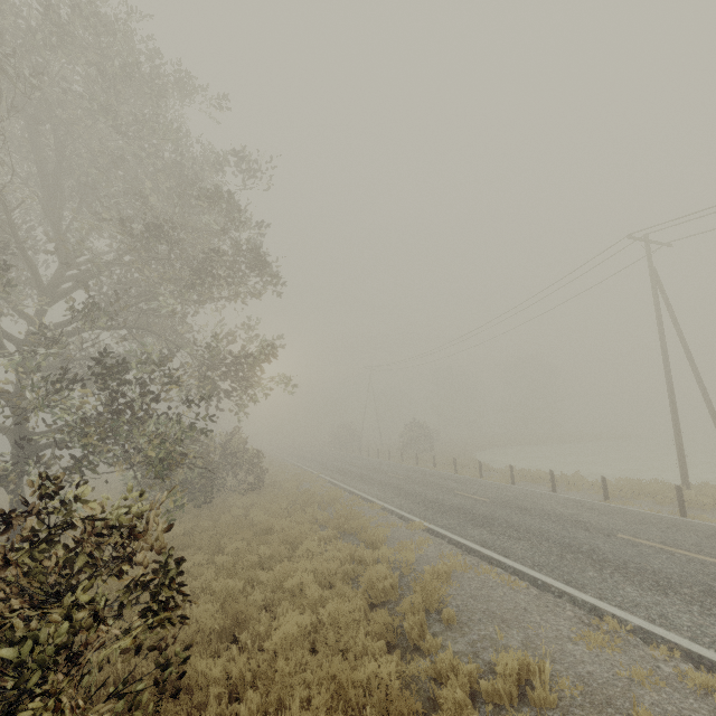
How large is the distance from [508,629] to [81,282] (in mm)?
14416

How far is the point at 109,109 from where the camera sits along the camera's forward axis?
34.0ft

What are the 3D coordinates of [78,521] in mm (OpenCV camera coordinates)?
(-2845, 1670, 3648)

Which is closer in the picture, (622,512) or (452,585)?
(452,585)

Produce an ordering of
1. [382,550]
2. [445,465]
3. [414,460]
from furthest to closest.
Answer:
[414,460] > [445,465] > [382,550]

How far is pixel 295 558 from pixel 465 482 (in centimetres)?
1197

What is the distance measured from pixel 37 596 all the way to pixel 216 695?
2.70 meters

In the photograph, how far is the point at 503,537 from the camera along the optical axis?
10.2 metres

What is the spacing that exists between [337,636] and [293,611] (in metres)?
1.44

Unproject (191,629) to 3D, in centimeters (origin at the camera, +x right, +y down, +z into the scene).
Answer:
(-280, 457, 603)

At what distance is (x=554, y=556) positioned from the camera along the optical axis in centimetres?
868

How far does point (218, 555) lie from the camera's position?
31.9 feet

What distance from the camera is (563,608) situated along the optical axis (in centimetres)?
677

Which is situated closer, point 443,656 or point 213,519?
point 443,656

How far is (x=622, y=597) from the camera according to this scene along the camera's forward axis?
6676mm

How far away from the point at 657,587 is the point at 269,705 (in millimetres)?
7280

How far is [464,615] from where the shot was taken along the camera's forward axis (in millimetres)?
6672

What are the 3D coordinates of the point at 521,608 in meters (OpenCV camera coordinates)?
(3.14, 4.79, 6.85)

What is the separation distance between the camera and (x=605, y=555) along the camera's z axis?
849 cm

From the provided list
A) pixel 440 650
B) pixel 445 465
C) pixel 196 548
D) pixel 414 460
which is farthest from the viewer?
pixel 414 460

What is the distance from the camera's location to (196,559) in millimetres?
9727

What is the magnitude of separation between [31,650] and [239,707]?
2688 millimetres

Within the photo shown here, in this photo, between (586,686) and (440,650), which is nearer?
(586,686)
